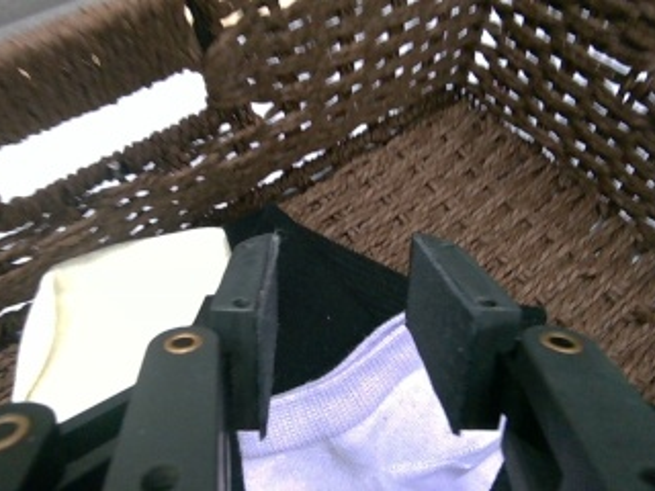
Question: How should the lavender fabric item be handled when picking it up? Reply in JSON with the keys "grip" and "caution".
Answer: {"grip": "pinch a fold of the fabric gently", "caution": "lift slowly so it does not snag or drag other items along"}

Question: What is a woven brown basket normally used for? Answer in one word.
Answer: Storage

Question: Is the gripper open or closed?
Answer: The gripper is open.

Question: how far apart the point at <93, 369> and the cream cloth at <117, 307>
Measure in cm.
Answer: 2.4 centimetres

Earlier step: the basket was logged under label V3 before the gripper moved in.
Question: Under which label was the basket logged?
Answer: Label V3

